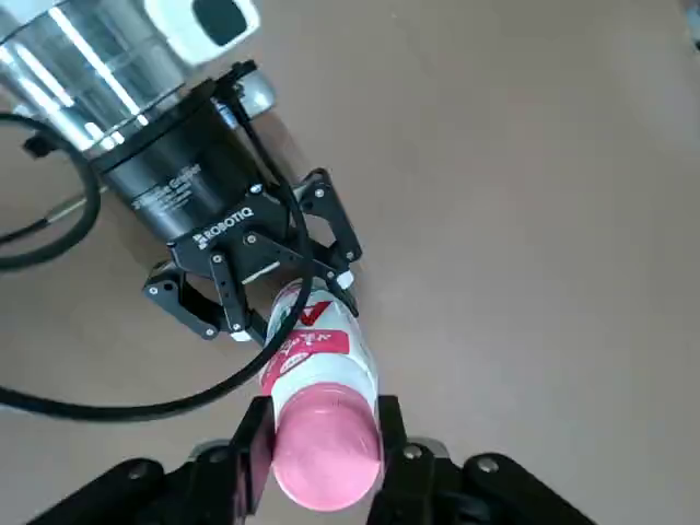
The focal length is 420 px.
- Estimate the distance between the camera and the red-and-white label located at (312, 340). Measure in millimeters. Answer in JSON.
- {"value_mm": 189}
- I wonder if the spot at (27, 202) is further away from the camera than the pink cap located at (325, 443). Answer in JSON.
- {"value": true}
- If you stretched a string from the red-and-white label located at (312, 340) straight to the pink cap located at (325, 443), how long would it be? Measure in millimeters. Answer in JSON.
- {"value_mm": 59}
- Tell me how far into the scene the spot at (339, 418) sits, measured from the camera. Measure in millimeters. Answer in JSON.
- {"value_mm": 139}
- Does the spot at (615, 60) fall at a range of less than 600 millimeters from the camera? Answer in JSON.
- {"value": true}
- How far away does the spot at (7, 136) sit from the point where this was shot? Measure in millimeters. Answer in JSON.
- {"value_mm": 310}
